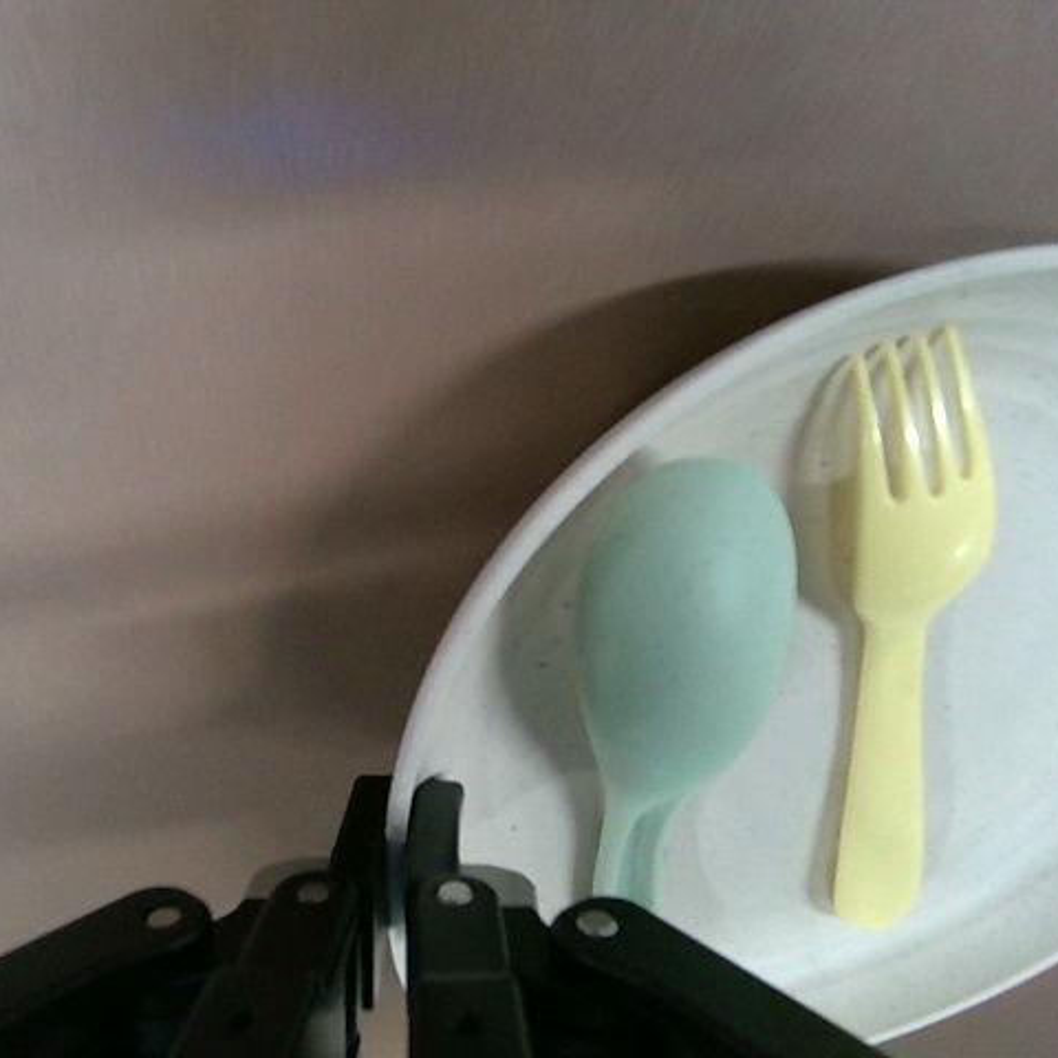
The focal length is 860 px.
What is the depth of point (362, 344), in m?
0.131
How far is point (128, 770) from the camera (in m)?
0.165
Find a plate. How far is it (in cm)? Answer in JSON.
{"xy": [1048, 882], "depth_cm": 20.1}
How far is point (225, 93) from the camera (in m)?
0.112
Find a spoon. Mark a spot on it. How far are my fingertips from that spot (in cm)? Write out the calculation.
Where the fingertips would meet: at (405, 861), depth ≈ 16.4 cm
Spoon: at (682, 640), depth ≈ 13.1 cm
Ahead = object depth - fingertip depth = 13.1 - 16.4 = -3.3 cm
Right of the fingertips ≈ 4.5 cm
Down from the fingertips ≈ -4.7 cm
Total distance = sqrt(ahead^2 + right^2 + down^2) = sqrt((-3.3)^2 + 4.5^2 + (-4.7)^2) = 7.3 cm
